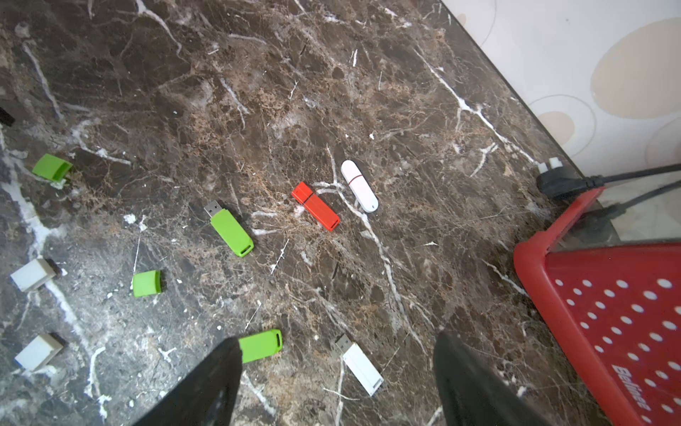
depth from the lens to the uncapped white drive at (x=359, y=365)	22 cm.
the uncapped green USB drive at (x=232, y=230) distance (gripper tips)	16 cm.
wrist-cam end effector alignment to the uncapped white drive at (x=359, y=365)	Right: 2 cm, down: 13 cm.
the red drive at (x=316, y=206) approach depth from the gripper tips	16 cm.
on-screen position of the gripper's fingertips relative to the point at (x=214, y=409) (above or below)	Above.
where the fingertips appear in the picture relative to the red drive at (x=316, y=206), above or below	Below.
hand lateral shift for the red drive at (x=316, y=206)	Left: 3 cm.
